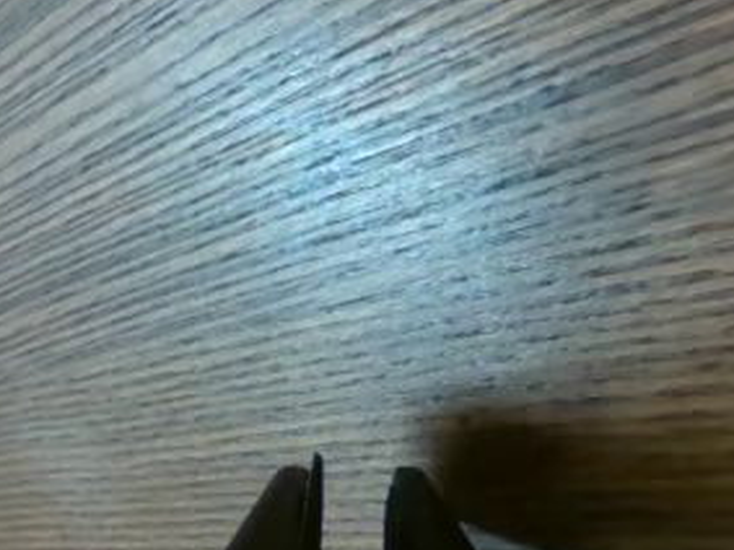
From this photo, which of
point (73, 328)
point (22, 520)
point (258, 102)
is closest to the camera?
point (258, 102)

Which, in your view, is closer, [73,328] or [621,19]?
[621,19]

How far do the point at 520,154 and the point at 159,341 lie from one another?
2.60 inches

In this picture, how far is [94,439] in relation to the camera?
0.469 feet

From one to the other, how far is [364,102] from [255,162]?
19 mm

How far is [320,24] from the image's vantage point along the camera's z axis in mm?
95

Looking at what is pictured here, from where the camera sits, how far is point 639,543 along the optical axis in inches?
3.54

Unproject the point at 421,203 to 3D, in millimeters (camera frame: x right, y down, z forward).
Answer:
(6, -8, 94)

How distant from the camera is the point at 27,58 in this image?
12.8 cm

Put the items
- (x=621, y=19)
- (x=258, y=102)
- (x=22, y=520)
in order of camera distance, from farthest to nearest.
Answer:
(x=22, y=520), (x=258, y=102), (x=621, y=19)

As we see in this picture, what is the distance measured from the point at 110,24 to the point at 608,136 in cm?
7.2

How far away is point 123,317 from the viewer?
130mm

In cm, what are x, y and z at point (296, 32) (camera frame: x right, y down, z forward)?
(-0.8, -2.9, 9.7)

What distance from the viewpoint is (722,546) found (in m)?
0.085

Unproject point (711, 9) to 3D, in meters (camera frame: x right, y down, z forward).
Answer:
(0.030, -0.023, 0.072)

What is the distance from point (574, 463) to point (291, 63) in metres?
0.055

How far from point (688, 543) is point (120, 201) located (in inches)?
3.40

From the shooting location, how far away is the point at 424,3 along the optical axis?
0.087m

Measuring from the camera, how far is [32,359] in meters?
0.148

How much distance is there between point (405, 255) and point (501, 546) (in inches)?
1.39

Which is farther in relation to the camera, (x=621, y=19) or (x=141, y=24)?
(x=141, y=24)

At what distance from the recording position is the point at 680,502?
0.282 feet

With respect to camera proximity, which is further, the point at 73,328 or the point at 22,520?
the point at 22,520
